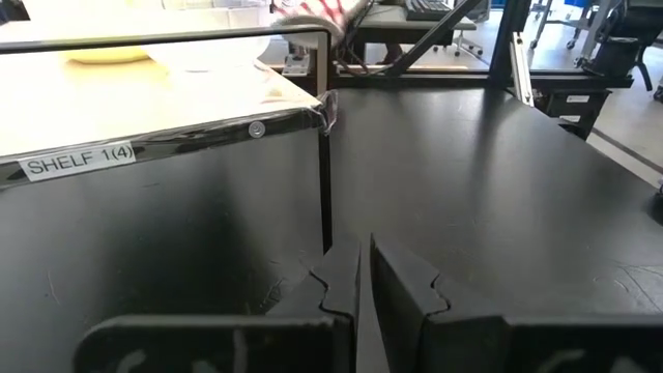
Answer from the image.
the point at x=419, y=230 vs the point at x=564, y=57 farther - The point at x=564, y=57.
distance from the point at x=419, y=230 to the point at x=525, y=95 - 17.6 in.
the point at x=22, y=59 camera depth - 8.6 in.
